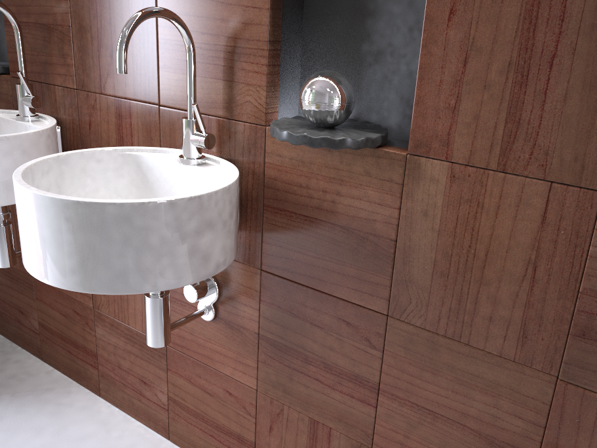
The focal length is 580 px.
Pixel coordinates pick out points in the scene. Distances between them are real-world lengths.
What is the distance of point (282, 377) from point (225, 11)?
799 millimetres

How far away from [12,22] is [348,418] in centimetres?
128

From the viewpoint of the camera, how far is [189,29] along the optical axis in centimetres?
124

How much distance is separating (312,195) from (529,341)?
477 mm

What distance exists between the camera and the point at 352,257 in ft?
3.71

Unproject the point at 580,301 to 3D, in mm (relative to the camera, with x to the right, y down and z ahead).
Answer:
(436, 120, 889)

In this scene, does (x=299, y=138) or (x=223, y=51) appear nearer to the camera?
(x=299, y=138)

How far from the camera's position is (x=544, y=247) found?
91 centimetres

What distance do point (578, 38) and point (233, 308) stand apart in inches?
35.7

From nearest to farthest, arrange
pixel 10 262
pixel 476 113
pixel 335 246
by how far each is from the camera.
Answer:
pixel 476 113 < pixel 335 246 < pixel 10 262

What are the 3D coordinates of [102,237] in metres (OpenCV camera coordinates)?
(-0.32, 0.02, 0.96)

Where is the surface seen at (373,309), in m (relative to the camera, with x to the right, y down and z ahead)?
(0.15, 0.17, 1.13)

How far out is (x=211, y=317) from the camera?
1.41 m

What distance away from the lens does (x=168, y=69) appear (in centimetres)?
130

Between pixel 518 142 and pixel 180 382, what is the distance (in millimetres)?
1092

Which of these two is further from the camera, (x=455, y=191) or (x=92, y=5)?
(x=92, y=5)

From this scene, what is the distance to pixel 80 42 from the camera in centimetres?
146

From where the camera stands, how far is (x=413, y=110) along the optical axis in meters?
0.98

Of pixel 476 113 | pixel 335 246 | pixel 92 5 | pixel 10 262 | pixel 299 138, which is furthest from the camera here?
pixel 10 262

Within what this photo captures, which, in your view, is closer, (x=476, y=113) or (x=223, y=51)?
(x=476, y=113)

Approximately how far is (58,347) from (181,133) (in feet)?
3.28

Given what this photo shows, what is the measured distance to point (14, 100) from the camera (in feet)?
5.61

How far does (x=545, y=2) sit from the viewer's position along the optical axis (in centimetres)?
82
